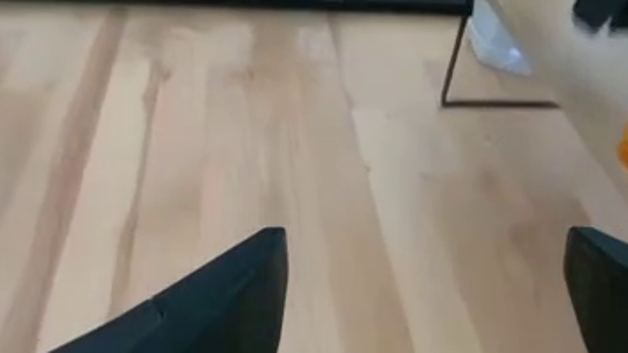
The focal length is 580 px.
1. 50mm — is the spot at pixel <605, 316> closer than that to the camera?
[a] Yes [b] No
b
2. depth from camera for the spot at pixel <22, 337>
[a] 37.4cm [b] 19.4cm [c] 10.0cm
a
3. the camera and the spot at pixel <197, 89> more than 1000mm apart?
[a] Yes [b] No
b
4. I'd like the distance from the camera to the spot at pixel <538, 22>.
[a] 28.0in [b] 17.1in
b
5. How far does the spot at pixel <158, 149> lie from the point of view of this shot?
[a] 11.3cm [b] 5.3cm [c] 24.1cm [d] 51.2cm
d
